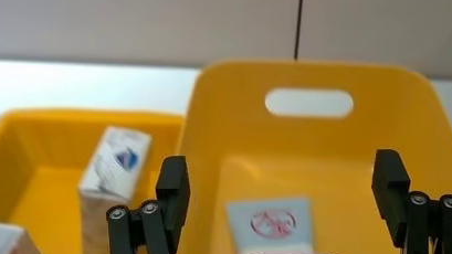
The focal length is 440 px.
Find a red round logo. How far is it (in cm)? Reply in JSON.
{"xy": [269, 223], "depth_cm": 38.2}
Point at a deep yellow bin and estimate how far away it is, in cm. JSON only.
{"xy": [20, 178], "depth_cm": 41.0}
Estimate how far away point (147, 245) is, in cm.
13.8
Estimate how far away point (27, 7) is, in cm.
52.8
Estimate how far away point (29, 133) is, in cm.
40.3
